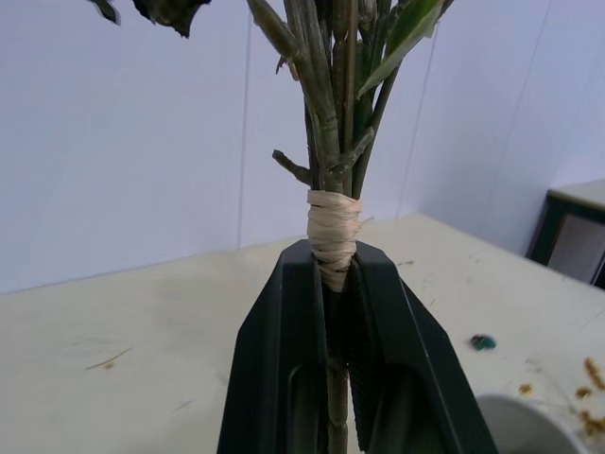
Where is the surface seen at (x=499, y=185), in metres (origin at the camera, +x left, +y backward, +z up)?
(-0.531, -0.985, 0.114)

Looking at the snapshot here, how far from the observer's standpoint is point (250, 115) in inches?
21.26

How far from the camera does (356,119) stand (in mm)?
79

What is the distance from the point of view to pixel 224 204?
57.6cm

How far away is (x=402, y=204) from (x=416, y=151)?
0.383 ft

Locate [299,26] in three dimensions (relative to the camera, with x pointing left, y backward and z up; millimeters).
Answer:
(0, -76, 42)

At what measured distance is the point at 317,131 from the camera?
7.7 centimetres

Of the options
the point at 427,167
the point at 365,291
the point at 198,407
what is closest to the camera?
the point at 365,291

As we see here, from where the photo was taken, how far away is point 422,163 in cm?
79.6

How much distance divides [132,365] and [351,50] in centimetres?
36.3

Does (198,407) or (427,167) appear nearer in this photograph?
(198,407)

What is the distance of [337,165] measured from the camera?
0.254 feet

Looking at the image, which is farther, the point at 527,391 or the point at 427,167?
the point at 427,167

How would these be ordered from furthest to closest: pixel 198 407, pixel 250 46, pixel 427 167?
1. pixel 427 167
2. pixel 250 46
3. pixel 198 407

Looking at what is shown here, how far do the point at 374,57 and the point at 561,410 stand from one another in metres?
0.424

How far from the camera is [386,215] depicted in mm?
799

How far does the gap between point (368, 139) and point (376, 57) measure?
0.059 ft

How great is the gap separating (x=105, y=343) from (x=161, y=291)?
0.104 m

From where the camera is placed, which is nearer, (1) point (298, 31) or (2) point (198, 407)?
(1) point (298, 31)

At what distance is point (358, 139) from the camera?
79 mm

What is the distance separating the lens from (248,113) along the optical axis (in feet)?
1.764

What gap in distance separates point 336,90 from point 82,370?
368mm

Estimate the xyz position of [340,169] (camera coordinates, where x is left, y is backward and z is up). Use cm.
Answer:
(-0.8, -7.8, 1.2)
